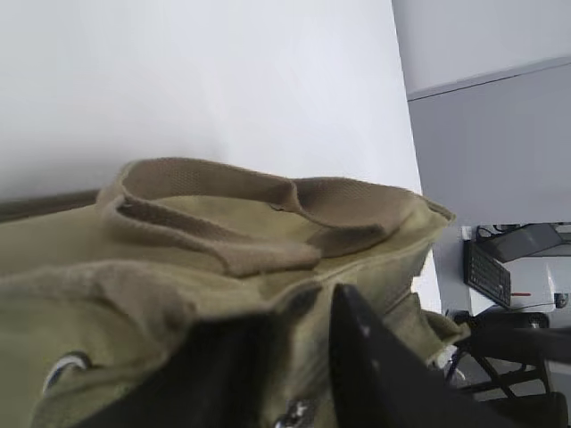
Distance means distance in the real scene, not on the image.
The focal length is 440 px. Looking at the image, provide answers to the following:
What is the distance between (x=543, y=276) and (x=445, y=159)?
723 millimetres

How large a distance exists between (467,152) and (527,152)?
0.136 meters

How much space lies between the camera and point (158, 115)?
0.282 m

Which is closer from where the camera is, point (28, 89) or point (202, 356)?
point (202, 356)

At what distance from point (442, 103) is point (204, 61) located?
0.951 metres

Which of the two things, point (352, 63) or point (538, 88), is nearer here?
point (352, 63)

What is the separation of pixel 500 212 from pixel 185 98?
1102mm

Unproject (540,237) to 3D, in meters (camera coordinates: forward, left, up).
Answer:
(1.503, -0.860, -0.124)

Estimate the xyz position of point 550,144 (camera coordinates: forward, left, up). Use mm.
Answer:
(1045, -623, 133)

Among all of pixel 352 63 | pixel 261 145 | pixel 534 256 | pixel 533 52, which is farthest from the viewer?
pixel 534 256

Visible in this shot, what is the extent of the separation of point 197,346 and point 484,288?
5.150 ft

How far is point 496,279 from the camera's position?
1.550 meters

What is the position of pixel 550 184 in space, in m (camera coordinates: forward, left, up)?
(1.085, -0.645, 0.042)

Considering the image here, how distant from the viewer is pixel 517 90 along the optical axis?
3.388 feet

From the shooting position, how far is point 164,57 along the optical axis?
287 mm

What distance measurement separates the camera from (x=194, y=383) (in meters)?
0.072

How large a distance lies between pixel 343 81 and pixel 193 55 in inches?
7.86

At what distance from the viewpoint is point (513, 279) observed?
1630 millimetres

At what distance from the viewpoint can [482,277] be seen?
1.472 meters

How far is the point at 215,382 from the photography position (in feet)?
0.236

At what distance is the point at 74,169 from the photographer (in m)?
0.241

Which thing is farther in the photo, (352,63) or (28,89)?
(352,63)

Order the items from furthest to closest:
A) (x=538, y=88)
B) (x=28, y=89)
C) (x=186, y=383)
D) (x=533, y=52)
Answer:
(x=538, y=88) > (x=533, y=52) > (x=28, y=89) > (x=186, y=383)
